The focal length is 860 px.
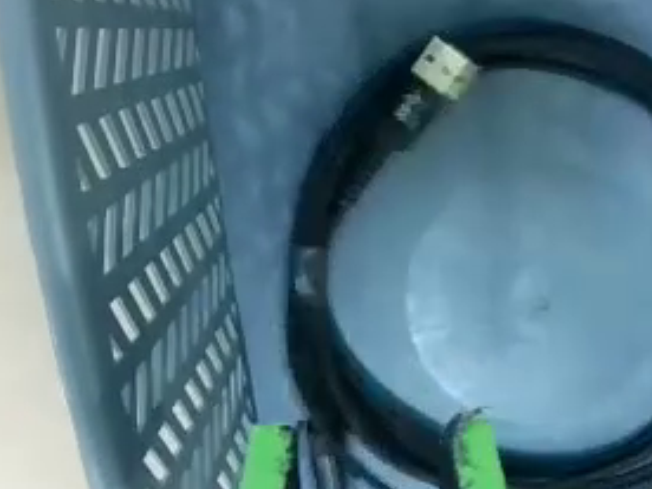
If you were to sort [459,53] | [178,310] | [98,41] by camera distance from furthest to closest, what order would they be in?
[459,53] > [178,310] > [98,41]

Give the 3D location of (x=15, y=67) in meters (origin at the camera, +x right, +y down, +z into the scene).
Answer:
(-0.054, -0.030, 0.139)

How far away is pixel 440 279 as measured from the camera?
0.277 meters

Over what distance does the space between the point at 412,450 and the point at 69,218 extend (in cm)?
17.5

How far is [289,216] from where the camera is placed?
0.888 feet

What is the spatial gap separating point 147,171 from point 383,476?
5.99 inches

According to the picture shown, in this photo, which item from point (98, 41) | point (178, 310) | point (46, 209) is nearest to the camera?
point (46, 209)

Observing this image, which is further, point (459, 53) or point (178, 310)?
point (459, 53)

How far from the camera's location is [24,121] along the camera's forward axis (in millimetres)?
142

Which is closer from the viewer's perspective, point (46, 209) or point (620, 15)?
point (46, 209)

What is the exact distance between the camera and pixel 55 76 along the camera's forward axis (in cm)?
14.7

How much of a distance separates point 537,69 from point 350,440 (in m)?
0.138

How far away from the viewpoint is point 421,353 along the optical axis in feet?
0.934

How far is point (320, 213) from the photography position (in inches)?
10.39

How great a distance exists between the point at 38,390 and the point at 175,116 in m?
0.127

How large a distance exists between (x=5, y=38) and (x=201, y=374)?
0.393ft

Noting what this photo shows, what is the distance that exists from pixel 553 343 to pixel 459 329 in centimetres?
3.3

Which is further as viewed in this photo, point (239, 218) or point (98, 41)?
point (239, 218)

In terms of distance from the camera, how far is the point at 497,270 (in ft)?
0.903

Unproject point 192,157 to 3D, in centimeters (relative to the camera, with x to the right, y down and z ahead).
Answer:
(-3.8, -2.5, 24.1)

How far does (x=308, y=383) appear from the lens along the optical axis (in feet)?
0.909

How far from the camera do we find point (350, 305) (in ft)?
0.920

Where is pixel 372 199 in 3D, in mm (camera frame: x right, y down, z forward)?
(15, -14, 270)
